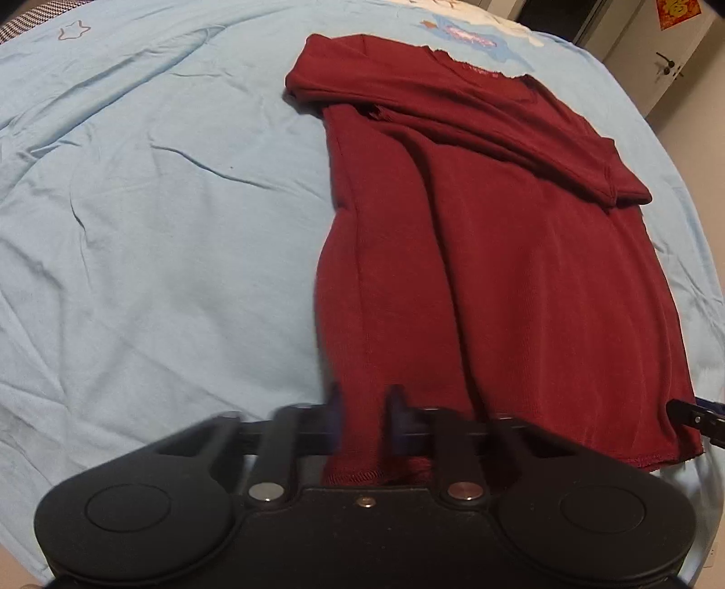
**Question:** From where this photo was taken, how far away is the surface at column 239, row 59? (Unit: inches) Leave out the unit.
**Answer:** 11.6

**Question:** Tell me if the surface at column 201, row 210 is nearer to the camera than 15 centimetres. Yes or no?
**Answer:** No

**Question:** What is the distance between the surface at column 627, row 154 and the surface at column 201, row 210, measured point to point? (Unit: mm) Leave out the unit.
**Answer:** 673

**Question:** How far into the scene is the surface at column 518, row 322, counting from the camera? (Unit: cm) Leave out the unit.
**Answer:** 17.8

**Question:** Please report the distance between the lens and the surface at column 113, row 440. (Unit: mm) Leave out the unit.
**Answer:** 132

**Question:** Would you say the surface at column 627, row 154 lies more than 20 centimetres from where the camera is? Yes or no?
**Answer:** Yes

